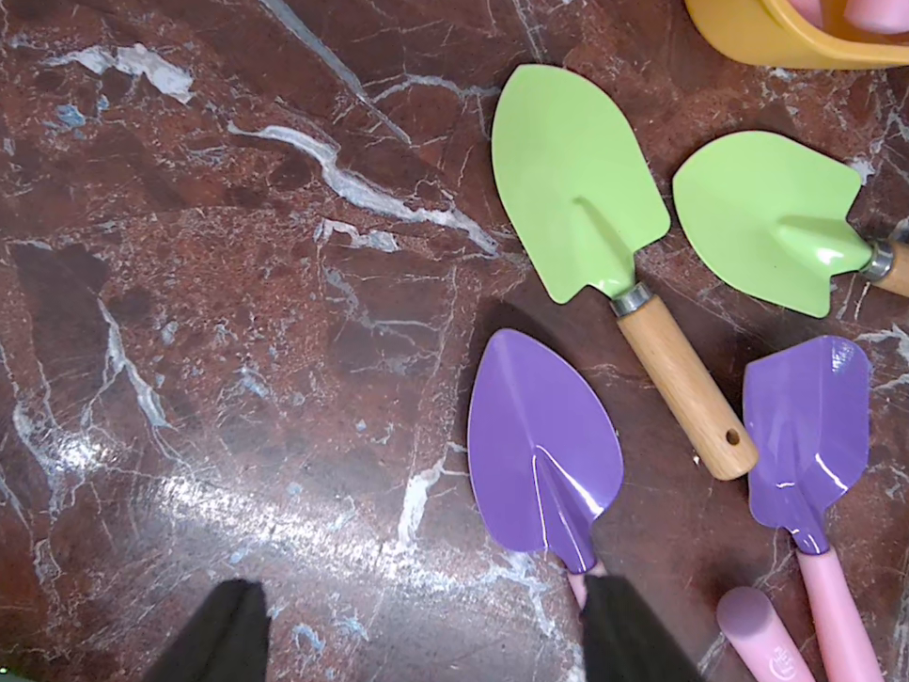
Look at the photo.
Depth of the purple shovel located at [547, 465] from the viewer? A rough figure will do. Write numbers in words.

Two hundred eighty-eight millimetres

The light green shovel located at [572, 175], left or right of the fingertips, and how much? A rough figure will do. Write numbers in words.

Right sixty-nine millimetres

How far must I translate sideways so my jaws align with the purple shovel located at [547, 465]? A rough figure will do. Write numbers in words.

Right fifty-eight millimetres

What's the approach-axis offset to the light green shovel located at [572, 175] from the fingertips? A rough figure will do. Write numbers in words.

Two hundred ten millimetres

